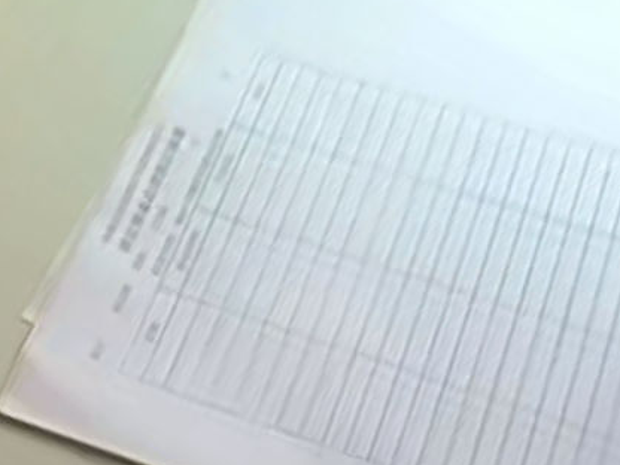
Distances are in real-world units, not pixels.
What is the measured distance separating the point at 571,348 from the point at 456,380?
0.04 meters

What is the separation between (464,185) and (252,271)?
0.08m

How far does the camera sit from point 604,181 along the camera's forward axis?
40.7 cm

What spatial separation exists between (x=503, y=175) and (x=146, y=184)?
0.13 meters

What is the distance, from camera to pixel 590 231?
15.82 inches

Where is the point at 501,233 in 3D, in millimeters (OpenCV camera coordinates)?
(66, 0, 404)

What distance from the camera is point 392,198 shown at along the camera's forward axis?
1.357ft

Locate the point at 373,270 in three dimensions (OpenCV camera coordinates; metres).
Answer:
(0.022, 0.013, 0.404)

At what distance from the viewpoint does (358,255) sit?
407 mm

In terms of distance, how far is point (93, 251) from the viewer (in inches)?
16.04

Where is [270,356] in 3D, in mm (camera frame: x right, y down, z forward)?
(-13, 41, 392)

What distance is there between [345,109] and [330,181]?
0.098 ft

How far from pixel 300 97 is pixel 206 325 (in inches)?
3.66

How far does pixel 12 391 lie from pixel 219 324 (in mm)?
70

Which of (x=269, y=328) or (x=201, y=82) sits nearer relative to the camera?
(x=269, y=328)

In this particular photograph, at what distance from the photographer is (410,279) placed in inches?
15.82

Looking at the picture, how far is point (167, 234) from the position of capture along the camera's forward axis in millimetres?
411

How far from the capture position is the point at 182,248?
410 millimetres

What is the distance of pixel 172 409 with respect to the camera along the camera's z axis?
1.255 feet
